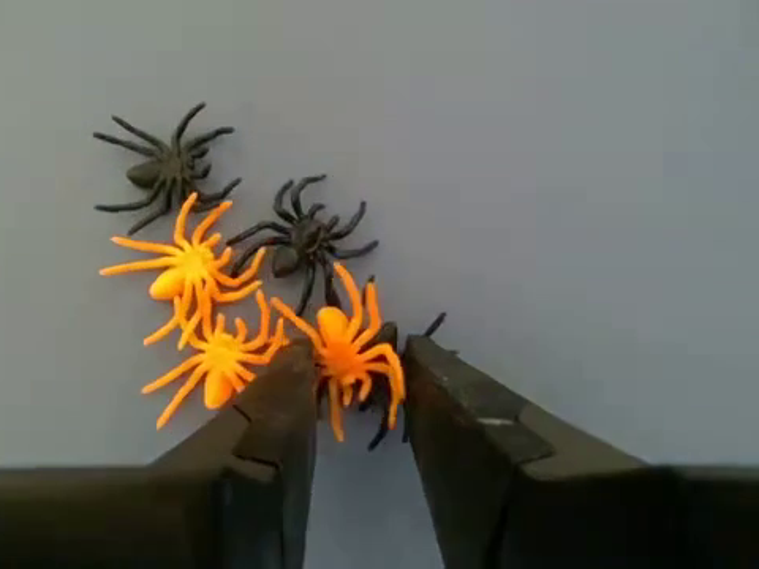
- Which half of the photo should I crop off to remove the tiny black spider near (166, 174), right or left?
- left
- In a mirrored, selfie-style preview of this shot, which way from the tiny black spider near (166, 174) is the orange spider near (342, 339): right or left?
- left
